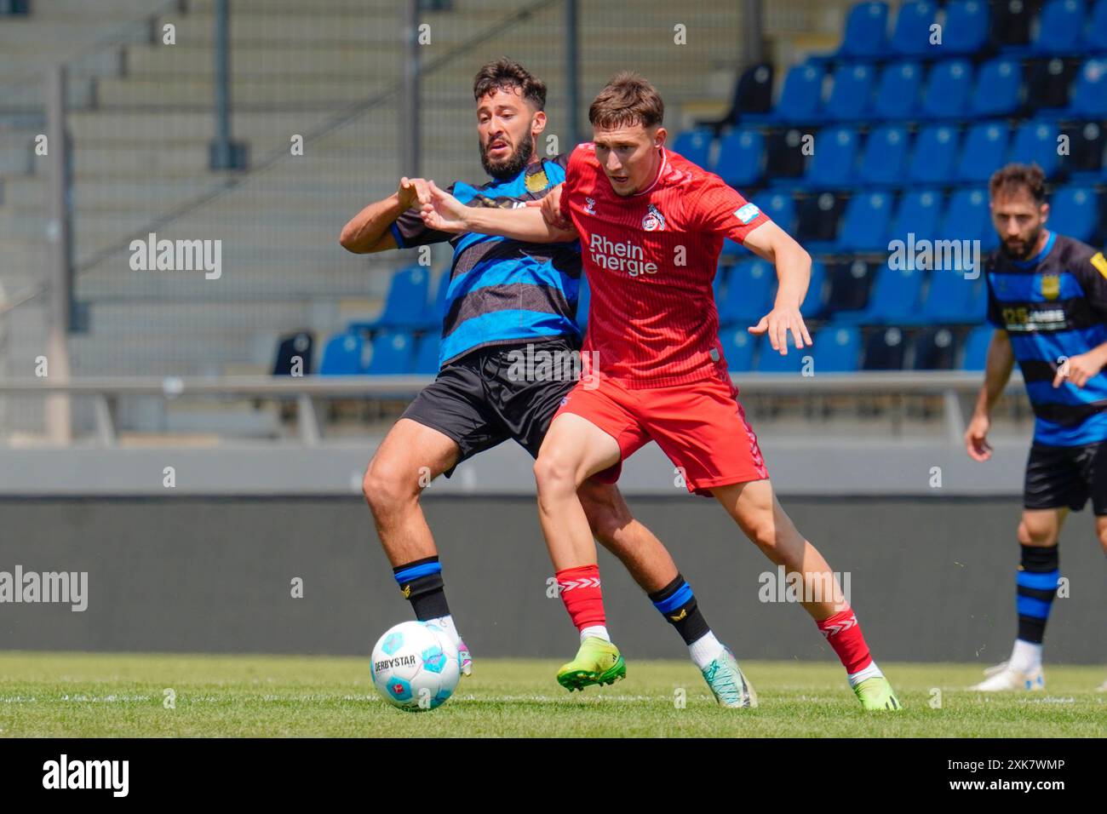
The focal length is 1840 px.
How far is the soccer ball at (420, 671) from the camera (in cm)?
614.8
